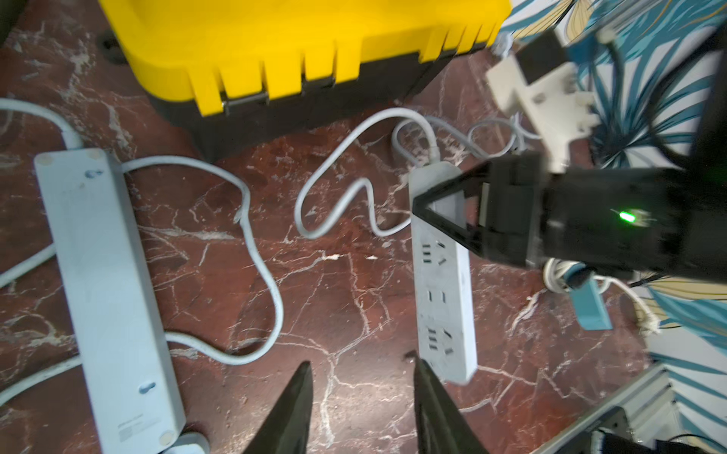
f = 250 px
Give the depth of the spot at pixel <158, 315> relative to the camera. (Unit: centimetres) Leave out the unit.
22
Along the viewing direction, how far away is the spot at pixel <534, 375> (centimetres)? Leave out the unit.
40
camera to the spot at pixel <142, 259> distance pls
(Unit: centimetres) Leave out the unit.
22
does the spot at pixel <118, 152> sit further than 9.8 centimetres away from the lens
yes
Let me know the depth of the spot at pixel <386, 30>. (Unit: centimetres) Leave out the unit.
19
